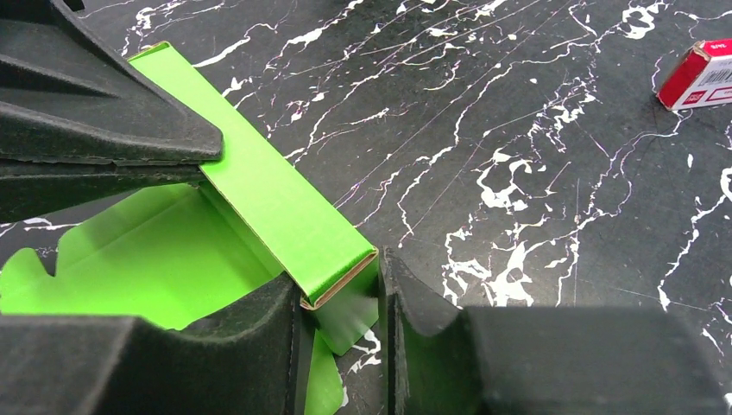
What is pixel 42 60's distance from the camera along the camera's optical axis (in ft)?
0.384

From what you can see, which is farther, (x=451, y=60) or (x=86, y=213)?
(x=451, y=60)

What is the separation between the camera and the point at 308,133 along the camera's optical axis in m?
0.237

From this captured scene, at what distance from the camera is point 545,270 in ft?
0.605

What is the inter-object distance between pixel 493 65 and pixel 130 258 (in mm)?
258

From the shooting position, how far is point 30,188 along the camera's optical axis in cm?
11.3

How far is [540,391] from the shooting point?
29mm

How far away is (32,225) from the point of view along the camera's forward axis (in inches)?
8.28

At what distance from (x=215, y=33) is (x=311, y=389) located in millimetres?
275

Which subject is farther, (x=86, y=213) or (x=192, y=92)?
(x=86, y=213)

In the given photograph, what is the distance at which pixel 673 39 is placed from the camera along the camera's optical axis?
27.0cm

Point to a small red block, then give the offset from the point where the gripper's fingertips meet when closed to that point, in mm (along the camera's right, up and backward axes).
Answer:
[694, 73], offset (197, 97, -64)

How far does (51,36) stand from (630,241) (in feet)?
0.858

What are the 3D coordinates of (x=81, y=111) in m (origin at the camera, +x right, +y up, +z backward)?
(-0.085, 0.030, -0.110)

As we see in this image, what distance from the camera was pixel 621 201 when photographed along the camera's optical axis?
20.3 centimetres

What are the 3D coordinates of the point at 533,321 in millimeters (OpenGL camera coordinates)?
(15, -10, -33)

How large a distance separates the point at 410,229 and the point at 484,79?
0.128 metres

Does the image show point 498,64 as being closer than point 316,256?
No
